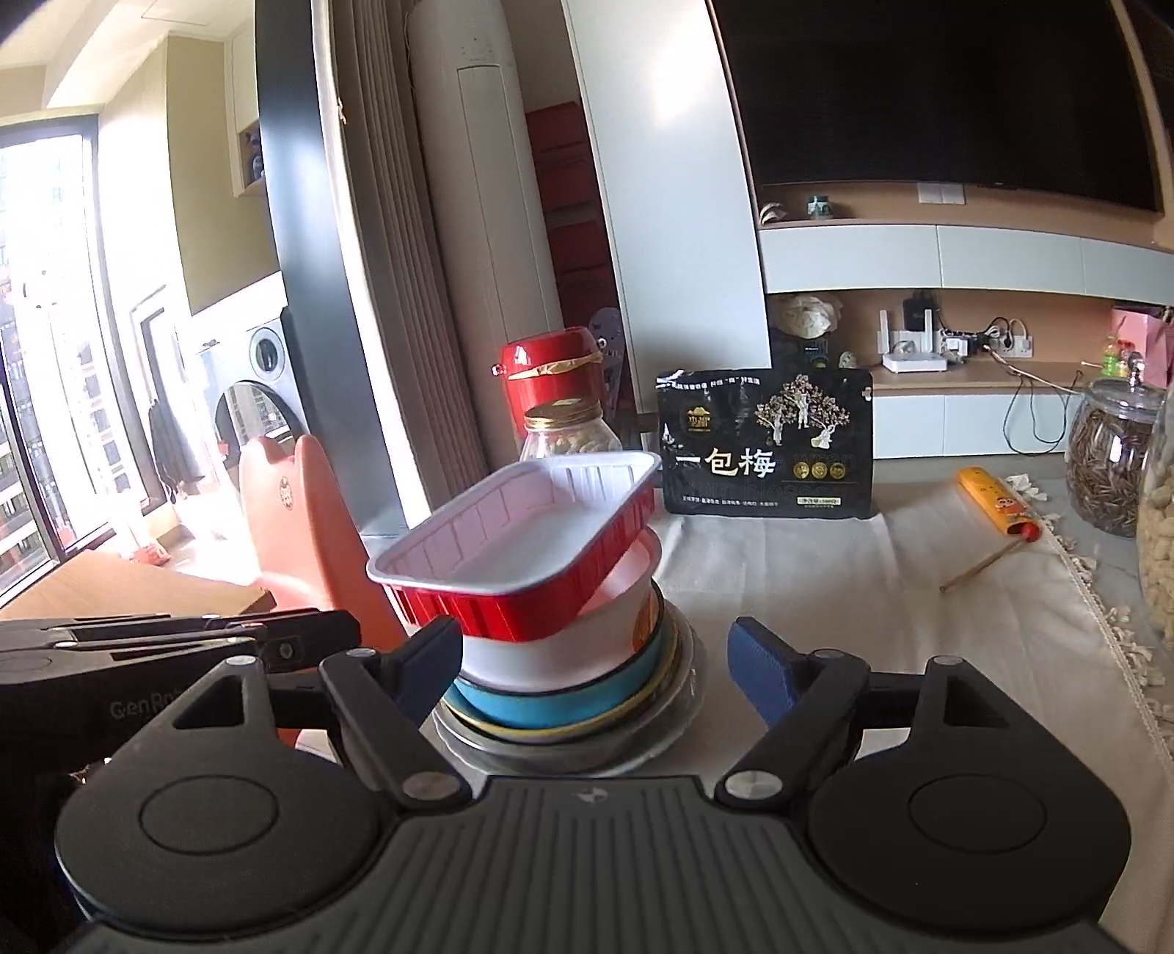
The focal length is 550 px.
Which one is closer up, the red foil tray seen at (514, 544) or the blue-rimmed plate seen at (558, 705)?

the blue-rimmed plate

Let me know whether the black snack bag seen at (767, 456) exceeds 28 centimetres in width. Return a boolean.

false

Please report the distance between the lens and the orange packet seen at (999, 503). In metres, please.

around 0.48 metres

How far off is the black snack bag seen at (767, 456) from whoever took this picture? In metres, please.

around 0.58 metres

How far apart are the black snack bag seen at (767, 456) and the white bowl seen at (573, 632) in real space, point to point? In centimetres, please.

around 39 centimetres

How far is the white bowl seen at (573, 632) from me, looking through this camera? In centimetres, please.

around 26 centimetres

